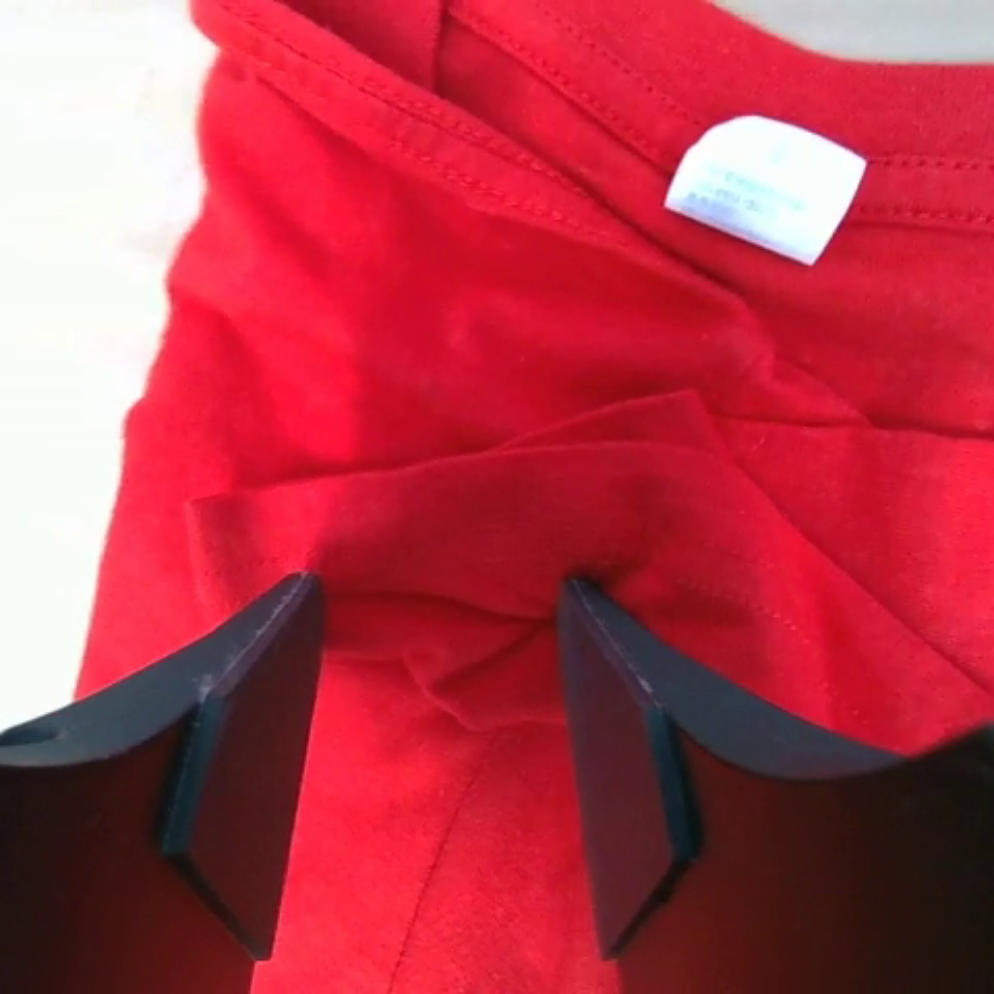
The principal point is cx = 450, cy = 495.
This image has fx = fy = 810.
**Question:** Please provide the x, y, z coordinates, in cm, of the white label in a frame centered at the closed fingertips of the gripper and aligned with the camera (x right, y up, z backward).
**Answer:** (5.2, 6.8, 2.2)

